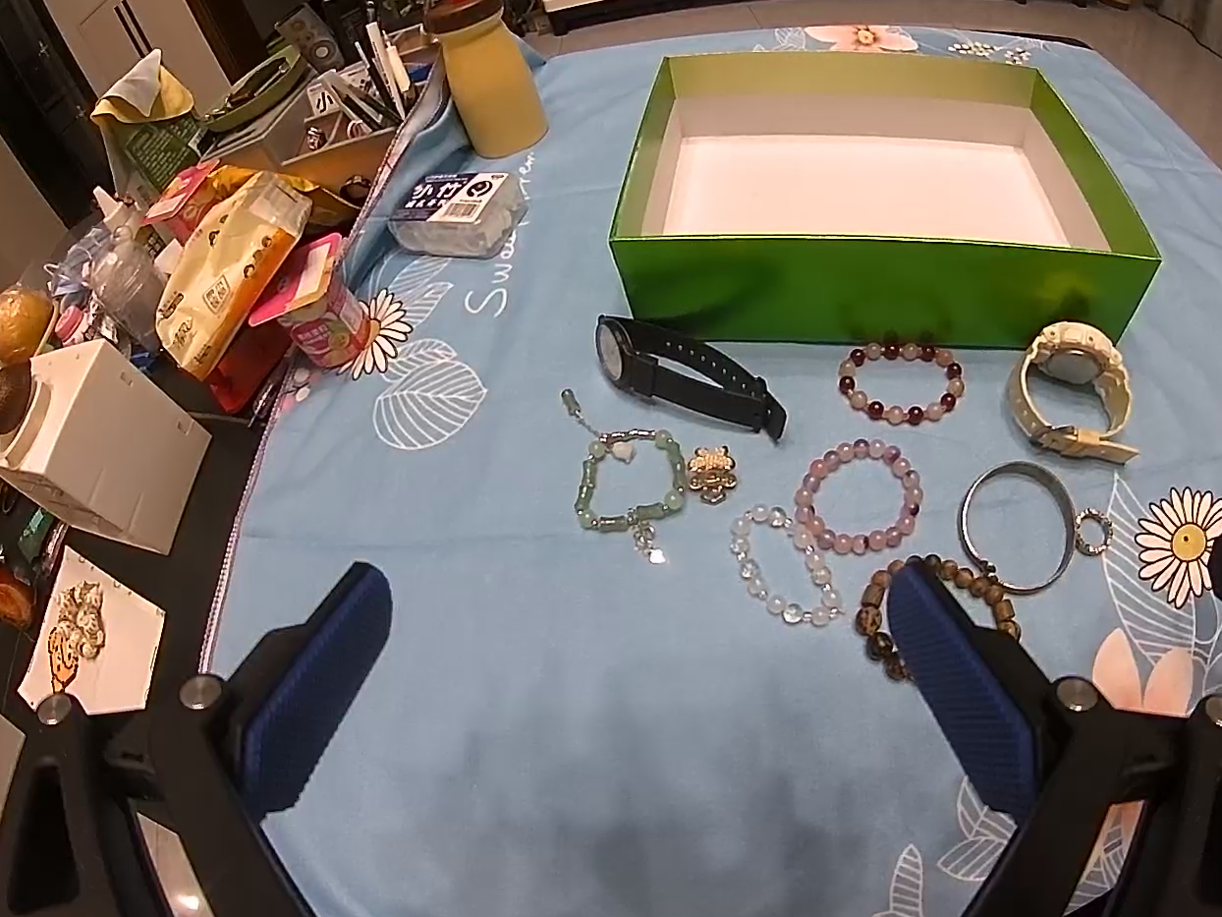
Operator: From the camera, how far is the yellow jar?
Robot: around 0.430 m
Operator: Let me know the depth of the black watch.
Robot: around 0.292 m
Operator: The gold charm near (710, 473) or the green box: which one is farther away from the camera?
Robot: the green box
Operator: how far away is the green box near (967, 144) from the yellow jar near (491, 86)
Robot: around 0.372 m
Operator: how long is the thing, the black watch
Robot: around 0.097 m
